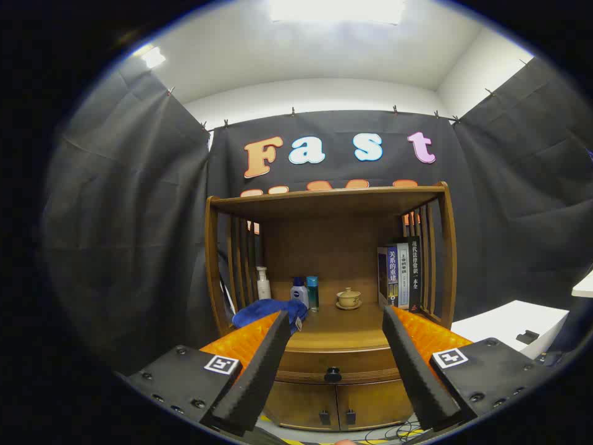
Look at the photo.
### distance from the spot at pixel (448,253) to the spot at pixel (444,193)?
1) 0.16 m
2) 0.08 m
1)

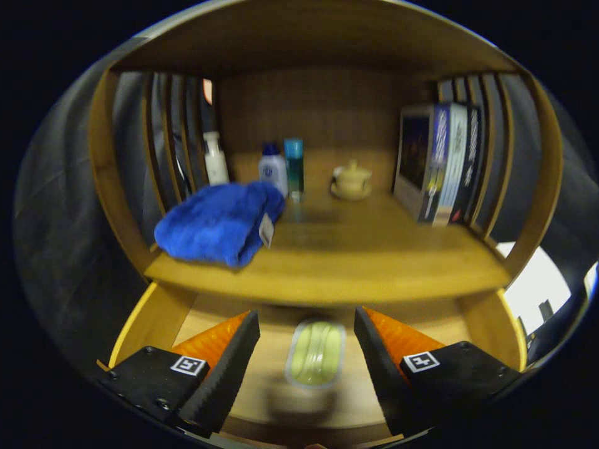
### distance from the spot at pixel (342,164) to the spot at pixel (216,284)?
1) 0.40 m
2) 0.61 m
1)

